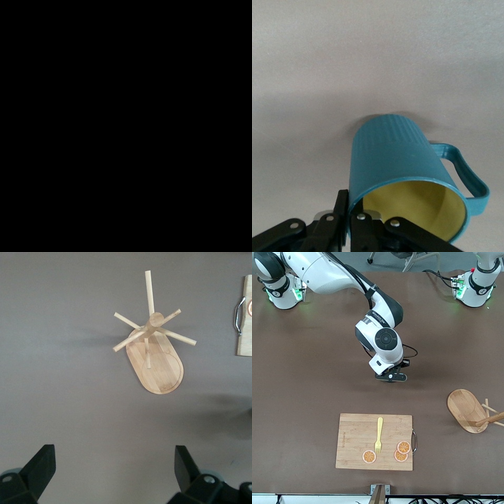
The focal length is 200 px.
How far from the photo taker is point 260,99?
0.225m

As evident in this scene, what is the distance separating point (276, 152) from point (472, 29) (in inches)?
10.00

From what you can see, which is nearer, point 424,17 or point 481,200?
point 481,200

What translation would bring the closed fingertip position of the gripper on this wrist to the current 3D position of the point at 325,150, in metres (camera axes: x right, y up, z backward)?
(-0.041, 0.032, -0.077)

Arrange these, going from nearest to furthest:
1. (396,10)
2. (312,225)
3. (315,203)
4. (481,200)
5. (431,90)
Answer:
(312,225), (481,200), (396,10), (431,90), (315,203)

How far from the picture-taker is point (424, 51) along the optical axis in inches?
8.05

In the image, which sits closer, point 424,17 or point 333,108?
point 424,17

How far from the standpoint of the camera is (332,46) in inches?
8.15

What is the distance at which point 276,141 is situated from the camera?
24.1 centimetres

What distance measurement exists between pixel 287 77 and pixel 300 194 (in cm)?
15.0

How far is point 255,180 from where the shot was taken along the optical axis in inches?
10.17

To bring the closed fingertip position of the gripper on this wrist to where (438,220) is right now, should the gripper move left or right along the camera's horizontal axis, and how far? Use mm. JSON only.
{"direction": "right", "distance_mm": 68}

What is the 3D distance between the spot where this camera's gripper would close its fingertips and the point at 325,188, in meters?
0.105

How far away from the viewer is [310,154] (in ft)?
0.798

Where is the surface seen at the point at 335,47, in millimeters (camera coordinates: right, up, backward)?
(-44, 81, -207)

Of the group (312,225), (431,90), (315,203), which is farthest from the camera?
(315,203)

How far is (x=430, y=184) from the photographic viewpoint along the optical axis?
0.586ft

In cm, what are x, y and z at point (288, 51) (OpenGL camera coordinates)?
(-9.5, 8.0, -21.0)

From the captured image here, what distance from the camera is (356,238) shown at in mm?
91

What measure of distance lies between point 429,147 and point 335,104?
115 mm

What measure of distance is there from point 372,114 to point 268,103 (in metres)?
0.122

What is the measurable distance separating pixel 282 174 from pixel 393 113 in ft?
0.533

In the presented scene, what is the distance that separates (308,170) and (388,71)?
6.01 inches

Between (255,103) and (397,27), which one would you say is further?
(255,103)

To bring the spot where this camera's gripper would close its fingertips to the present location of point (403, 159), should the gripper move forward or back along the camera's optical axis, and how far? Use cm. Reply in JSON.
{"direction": "back", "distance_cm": 3.2}

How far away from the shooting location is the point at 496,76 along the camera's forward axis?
0.209 metres

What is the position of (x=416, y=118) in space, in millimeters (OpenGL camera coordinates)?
(42, 8, -224)
